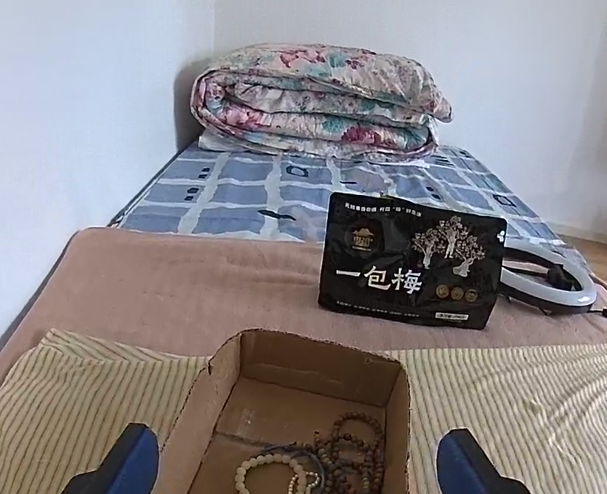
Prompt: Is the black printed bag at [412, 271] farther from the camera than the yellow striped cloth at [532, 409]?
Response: yes

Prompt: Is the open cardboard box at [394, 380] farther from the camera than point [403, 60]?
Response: no

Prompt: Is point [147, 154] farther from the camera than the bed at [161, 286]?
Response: yes

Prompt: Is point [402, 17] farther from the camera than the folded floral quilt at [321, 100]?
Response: yes

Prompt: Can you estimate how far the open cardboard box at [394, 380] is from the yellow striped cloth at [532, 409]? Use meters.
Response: The Euclidean distance from the yellow striped cloth at [532, 409] to the open cardboard box at [394, 380] measures 0.184 meters.

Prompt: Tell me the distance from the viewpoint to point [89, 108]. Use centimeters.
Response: Point [89, 108] appears at a camera distance of 66.9 centimeters.

